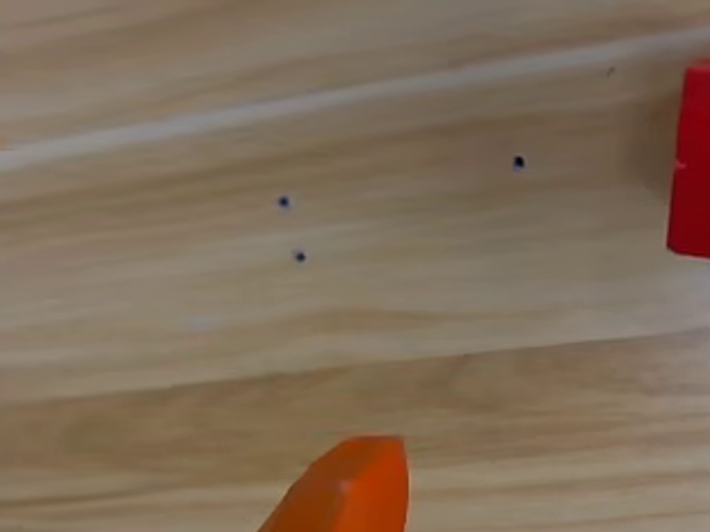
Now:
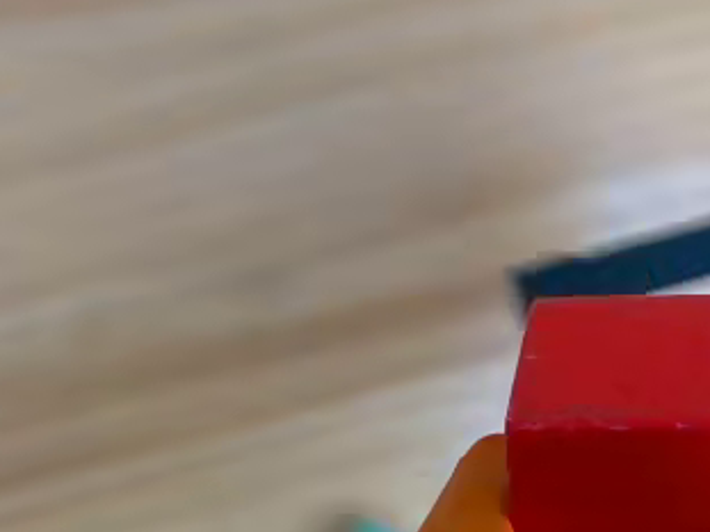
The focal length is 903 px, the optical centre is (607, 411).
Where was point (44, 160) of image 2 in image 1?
out of view
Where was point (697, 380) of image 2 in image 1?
moved
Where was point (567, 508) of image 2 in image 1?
moved
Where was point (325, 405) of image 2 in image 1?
out of view
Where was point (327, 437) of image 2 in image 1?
out of view
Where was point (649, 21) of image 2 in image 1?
out of view
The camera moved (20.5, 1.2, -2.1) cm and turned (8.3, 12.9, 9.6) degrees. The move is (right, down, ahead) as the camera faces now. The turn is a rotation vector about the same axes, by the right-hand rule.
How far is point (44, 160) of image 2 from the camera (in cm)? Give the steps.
Match in image 1: out of view, so can't triangulate
Estimated depth ≈ 26.1 cm
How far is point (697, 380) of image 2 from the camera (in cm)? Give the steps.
Match in image 1: it moved, so can't triangulate
Estimated depth ≈ 11.2 cm
